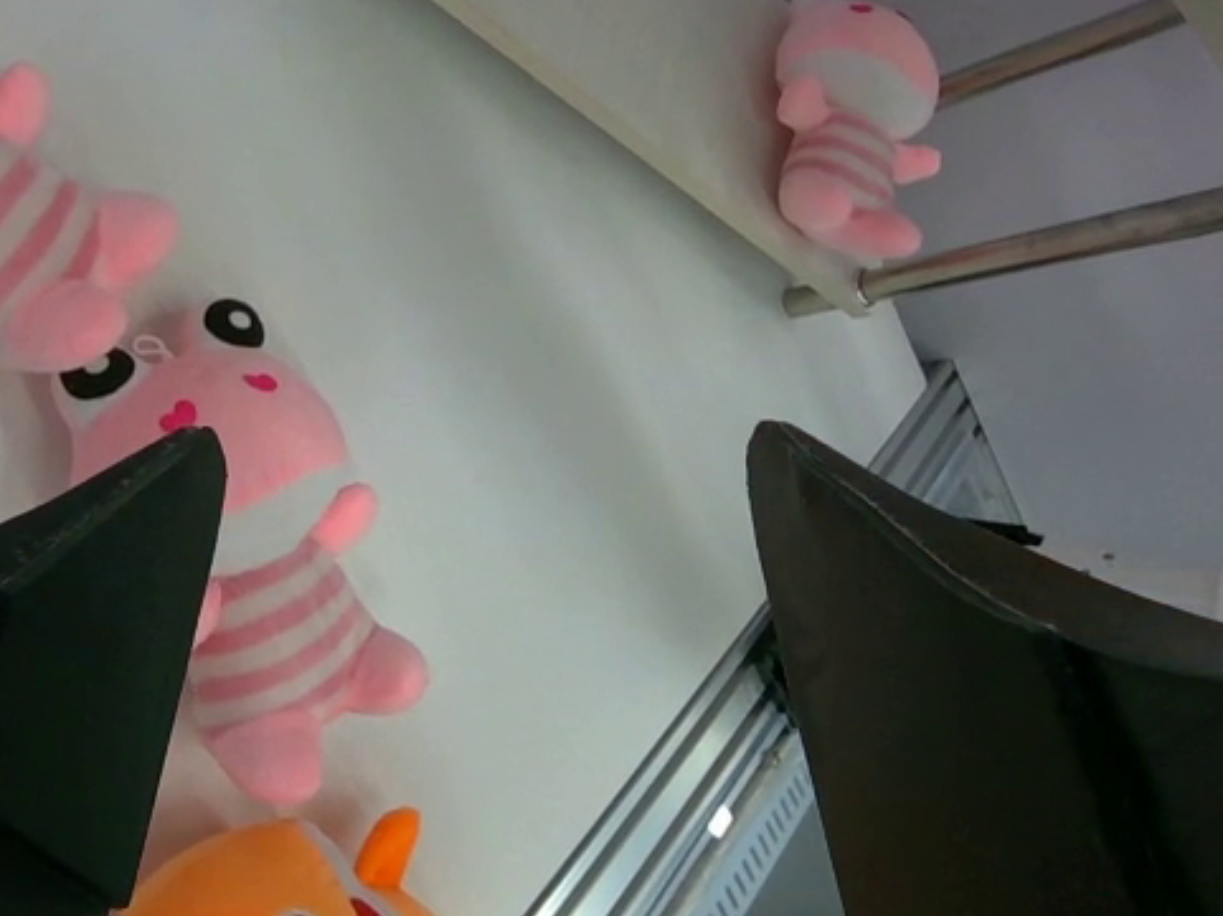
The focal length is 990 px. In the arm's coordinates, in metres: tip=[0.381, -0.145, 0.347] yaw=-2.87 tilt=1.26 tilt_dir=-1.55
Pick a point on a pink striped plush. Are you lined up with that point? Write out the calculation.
Pink striped plush: at (280, 435)
Going straight down, the gripper lands at: (2, 560)
Offset right in the image ≈ 0.082 m
Offset up in the image ≈ 0.049 m
Image right, in the arm's axes = (cos(yaw), sin(yaw)) = (cos(-2.87), sin(-2.87)) = (-0.963, -0.268)
Image up, in the arm's axes = (-sin(yaw), cos(yaw)) = (0.268, -0.963)
Move = offset right × image right + offset up × image up = 0.082 × (-0.963, -0.268) + 0.049 × (0.268, -0.963) = (-0.066, -0.069) m
Target = tip + move = (0.381, -0.145) + (-0.066, -0.069) = (0.315, -0.214) m
Distance to move = √((-0.066)² + (-0.069)²) = 0.095 m
Lined up (within 0.02 m)? 0.095 ≥ 0.02, so no
